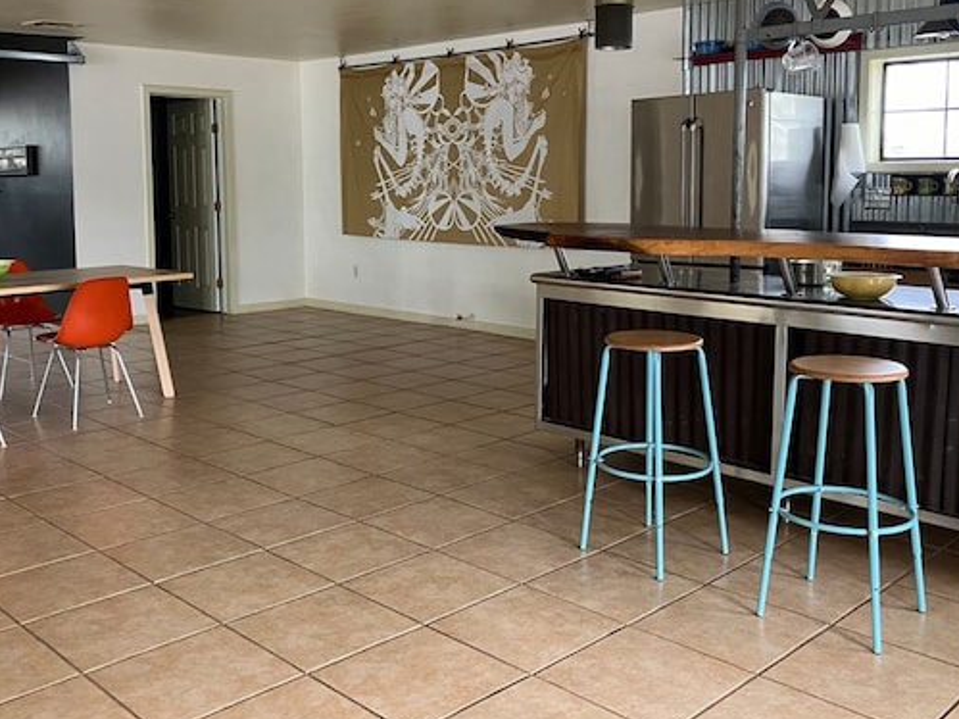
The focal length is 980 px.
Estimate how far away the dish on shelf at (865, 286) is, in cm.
349.2
